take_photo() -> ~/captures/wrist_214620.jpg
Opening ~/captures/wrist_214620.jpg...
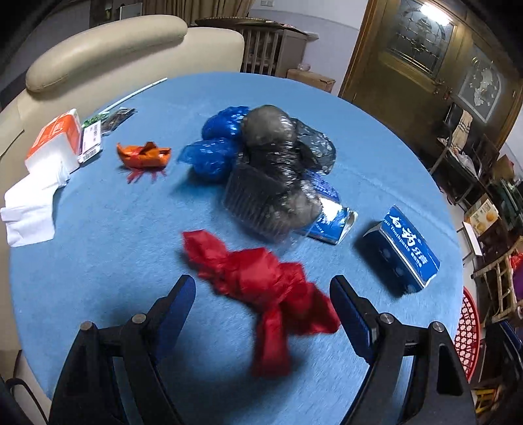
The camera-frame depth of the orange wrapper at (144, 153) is 0.20 m.
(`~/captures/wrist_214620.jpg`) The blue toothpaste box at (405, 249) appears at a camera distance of 0.16 m.
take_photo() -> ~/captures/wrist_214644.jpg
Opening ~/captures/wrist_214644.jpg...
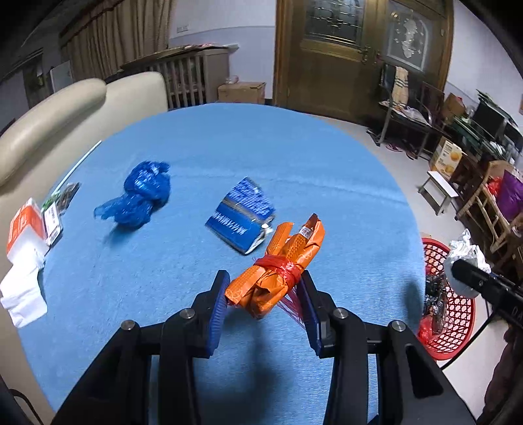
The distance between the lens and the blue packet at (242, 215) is 0.23 m.
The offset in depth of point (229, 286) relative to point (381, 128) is -2.02 m.
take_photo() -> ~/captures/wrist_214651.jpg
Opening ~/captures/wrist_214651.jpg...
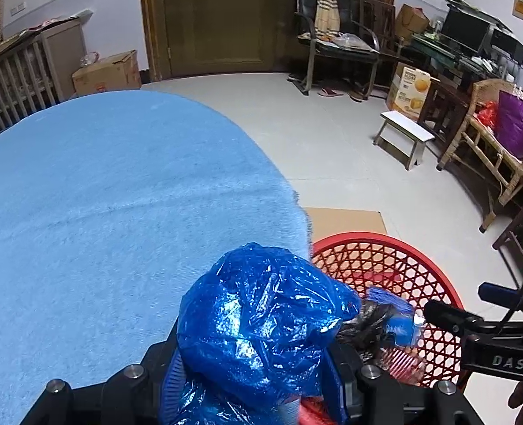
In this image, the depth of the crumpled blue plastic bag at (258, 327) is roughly 0.08 m.
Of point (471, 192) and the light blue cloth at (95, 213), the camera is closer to the light blue cloth at (95, 213).
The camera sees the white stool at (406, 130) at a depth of 1.36 m.
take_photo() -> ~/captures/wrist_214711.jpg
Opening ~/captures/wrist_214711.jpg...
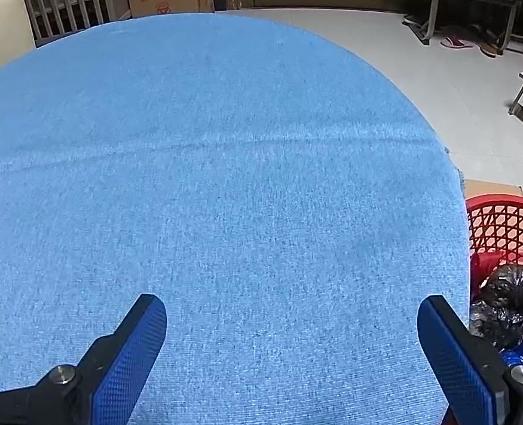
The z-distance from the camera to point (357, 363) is 0.20 m.
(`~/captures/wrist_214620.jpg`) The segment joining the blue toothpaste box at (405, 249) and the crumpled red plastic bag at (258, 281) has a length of 0.15 m.
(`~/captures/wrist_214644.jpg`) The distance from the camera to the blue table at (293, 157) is 0.37 m.
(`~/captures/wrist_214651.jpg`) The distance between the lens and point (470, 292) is 0.90 m.
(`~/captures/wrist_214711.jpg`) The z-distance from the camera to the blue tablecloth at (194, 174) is 0.32 m.
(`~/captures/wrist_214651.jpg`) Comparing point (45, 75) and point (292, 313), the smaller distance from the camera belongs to point (292, 313).
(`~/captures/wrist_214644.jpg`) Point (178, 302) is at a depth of 0.19 m.
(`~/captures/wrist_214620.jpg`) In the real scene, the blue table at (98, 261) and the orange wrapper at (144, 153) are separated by 0.13 m, point to point.
